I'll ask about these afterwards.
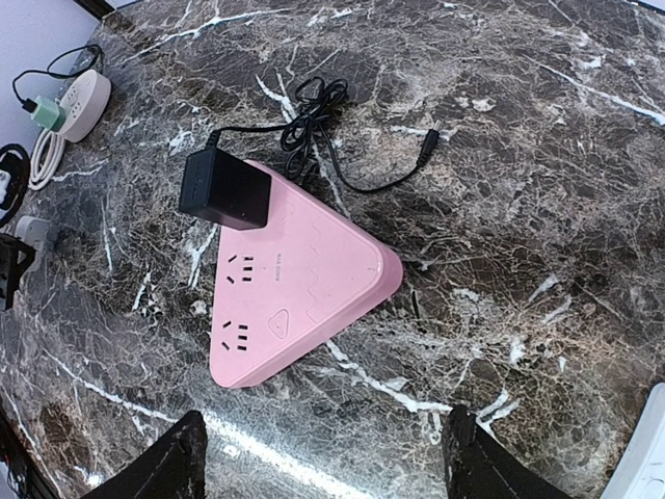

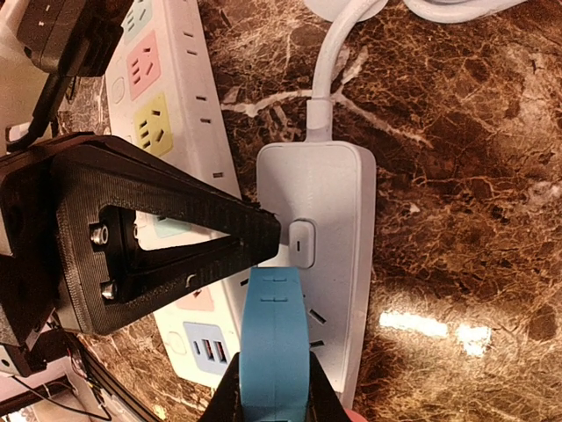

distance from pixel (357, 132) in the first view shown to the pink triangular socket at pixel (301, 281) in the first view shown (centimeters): 12.0
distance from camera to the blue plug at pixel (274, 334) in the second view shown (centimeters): 6.7
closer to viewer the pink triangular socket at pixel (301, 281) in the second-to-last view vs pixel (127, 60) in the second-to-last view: pink triangular socket at pixel (301, 281) in the second-to-last view
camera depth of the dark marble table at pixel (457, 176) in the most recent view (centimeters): 10.1
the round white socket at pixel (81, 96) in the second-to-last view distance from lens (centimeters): 36.0
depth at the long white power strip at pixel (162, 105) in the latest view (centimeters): 14.3
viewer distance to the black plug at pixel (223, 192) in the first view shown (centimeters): 18.0
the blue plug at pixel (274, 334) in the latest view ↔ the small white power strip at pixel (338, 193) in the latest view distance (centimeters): 5.4
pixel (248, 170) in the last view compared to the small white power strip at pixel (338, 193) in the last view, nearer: small white power strip at pixel (338, 193) in the last view
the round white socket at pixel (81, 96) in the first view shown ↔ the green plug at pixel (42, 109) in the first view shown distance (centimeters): 5.6
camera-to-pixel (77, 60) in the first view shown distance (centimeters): 46.4
